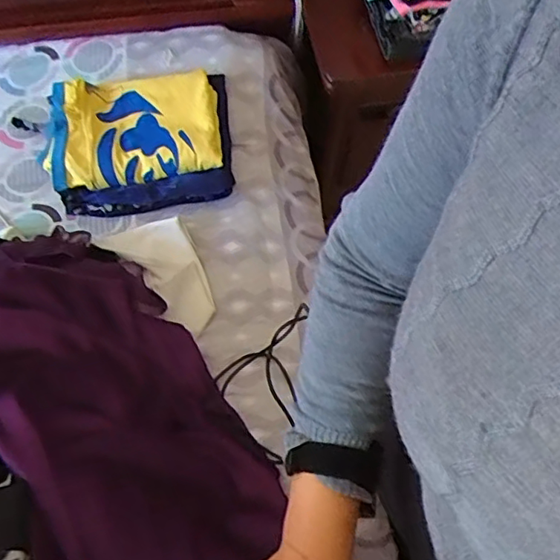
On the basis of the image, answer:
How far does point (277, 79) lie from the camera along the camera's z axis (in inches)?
38.14

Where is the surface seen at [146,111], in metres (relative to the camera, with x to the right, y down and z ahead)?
(-0.226, -0.286, 0.978)

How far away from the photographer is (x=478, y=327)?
0.18 metres

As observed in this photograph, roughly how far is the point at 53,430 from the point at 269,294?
1.318 feet

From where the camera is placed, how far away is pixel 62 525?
50.5 centimetres

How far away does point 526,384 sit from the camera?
164 mm

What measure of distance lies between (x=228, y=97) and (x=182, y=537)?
682mm

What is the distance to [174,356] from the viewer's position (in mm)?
781

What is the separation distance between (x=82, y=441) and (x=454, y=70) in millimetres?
498

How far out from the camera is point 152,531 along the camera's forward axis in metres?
0.56

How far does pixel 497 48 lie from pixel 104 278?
66.0 centimetres

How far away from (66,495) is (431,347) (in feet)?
1.46

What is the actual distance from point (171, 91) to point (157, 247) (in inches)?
10.39

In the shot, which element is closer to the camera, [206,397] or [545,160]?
[545,160]

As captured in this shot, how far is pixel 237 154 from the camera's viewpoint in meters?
0.97

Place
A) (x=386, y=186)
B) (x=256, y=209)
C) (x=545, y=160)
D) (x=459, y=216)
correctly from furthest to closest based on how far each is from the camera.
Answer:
(x=256, y=209)
(x=386, y=186)
(x=459, y=216)
(x=545, y=160)

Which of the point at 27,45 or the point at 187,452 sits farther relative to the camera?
the point at 27,45

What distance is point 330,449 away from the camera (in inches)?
15.60

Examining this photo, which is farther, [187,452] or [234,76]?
[234,76]

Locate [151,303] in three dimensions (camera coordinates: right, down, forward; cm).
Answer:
(-17.6, 3.2, 79.3)

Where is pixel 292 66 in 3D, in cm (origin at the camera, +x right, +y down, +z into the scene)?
(2.1, -36.9, 99.7)

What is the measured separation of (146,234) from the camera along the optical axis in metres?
0.91

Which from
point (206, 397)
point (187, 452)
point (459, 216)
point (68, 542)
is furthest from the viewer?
point (206, 397)
